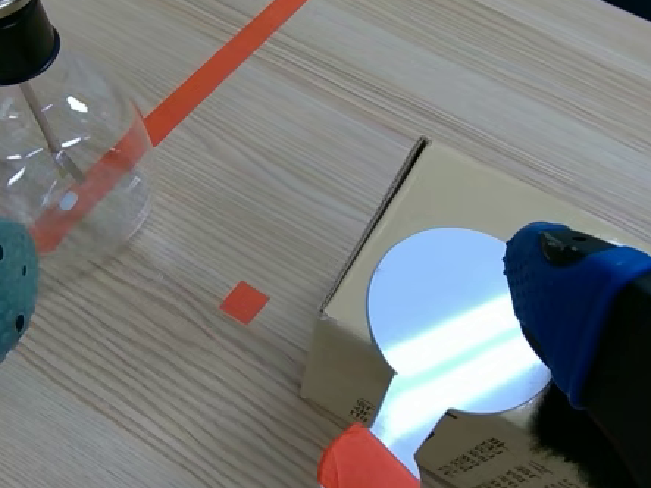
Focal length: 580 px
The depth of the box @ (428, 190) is 9 inches.
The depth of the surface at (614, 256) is 3 inches.
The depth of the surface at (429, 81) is 16 inches.
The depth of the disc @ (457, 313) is 8 inches.
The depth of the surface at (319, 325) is 8 inches.
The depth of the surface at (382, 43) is 16 inches.
